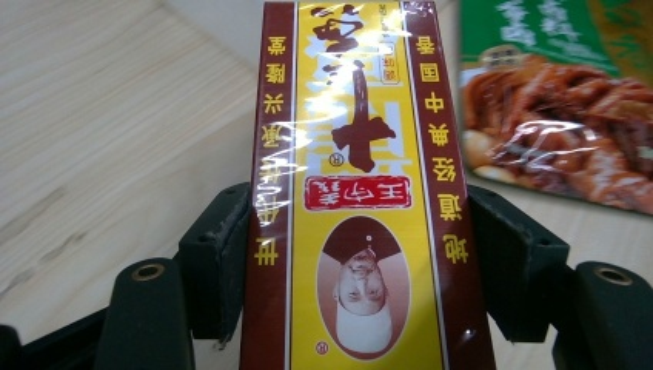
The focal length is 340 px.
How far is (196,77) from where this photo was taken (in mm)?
199

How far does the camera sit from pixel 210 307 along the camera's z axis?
0.217 feet

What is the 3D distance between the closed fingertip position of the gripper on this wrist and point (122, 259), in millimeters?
108

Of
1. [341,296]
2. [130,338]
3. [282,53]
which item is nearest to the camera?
[130,338]

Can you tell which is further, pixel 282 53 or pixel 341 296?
pixel 282 53

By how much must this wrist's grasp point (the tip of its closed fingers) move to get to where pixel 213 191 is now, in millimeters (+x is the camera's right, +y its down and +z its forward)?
(-66, -4, 52)

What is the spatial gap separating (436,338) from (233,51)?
0.202 m

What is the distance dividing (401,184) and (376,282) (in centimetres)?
2.4

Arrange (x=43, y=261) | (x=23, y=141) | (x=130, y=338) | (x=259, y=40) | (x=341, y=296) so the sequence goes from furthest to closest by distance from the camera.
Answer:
1. (x=259, y=40)
2. (x=23, y=141)
3. (x=43, y=261)
4. (x=341, y=296)
5. (x=130, y=338)

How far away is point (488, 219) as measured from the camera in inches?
2.96

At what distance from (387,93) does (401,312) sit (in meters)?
0.054

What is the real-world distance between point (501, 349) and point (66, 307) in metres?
0.183

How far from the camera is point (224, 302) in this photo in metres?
0.066

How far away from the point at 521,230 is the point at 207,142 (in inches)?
6.13

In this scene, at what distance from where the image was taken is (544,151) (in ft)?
0.597

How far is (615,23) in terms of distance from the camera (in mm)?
250

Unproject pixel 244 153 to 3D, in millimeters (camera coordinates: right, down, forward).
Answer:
(-44, -17, 178)

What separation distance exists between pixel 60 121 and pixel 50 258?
77mm

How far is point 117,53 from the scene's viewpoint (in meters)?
0.203

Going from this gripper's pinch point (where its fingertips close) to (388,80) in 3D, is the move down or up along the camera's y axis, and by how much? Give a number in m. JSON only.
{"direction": "up", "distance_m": 0.035}

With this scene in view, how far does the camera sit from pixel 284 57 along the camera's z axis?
92 millimetres

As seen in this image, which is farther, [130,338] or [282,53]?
[282,53]

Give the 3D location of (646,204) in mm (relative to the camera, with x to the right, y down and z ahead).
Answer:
(169, 10, 176)

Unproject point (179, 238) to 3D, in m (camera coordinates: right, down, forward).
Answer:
(-0.068, 0.024, 0.153)

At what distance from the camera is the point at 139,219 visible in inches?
6.13

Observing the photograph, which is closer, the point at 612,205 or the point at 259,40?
the point at 612,205

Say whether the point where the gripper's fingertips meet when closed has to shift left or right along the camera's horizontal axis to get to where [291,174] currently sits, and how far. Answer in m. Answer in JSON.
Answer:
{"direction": "left", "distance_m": 0.018}
